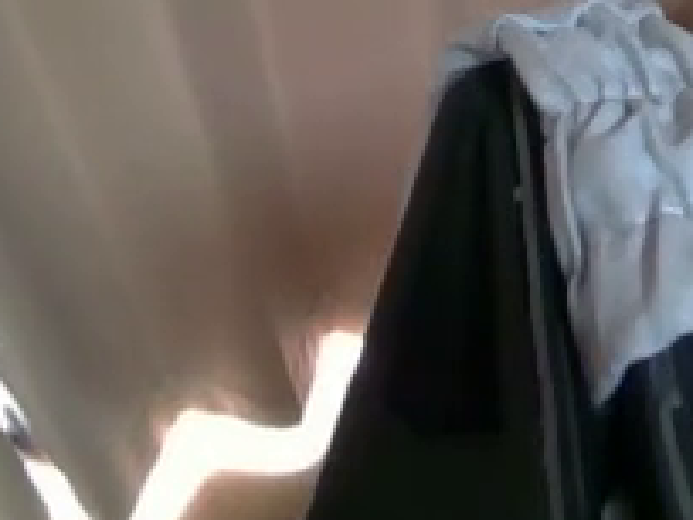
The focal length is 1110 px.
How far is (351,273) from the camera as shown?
101.8 cm

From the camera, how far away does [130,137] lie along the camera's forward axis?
786 mm

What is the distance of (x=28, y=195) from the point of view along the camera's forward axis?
792 mm

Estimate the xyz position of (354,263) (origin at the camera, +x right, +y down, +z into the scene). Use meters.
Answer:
(0.009, -0.001, 1.008)

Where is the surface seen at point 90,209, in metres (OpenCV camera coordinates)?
(-0.185, -0.041, 0.833)

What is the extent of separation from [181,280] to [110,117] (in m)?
0.19

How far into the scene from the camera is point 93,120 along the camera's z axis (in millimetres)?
769

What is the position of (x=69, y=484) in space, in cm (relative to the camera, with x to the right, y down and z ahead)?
(-23.6, 18.9, 101.3)

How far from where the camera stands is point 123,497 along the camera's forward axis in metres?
1.07

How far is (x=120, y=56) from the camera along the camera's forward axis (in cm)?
73.1

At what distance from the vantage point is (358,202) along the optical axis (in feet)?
3.12

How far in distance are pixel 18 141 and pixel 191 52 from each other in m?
0.13

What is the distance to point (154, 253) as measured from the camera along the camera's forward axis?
2.909 feet

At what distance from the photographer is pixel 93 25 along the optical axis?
27.89 inches

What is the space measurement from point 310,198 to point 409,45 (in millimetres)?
163
